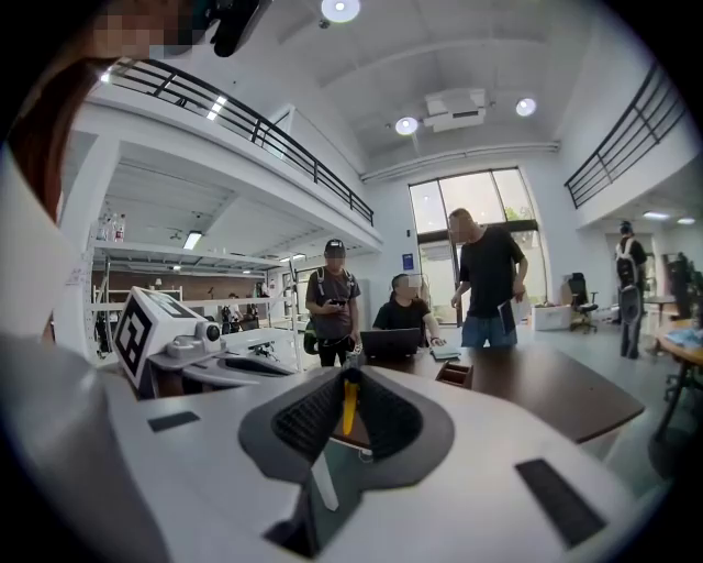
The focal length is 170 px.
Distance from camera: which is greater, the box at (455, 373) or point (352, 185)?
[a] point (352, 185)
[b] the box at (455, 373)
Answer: a
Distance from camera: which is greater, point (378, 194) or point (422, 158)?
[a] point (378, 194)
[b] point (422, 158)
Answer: a
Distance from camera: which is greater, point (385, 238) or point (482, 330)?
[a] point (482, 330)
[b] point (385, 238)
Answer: b
